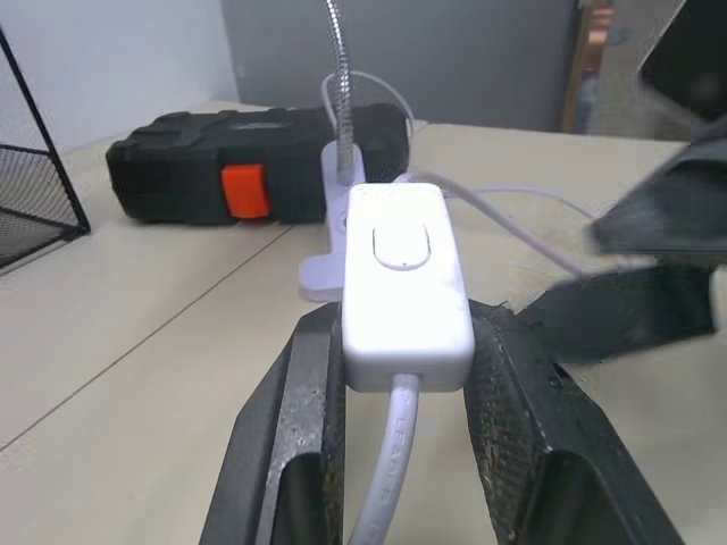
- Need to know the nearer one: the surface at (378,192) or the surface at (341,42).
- The surface at (378,192) is closer.
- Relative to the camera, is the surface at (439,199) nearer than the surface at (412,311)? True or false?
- false
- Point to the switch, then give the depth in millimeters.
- (403,278), 87 millimeters
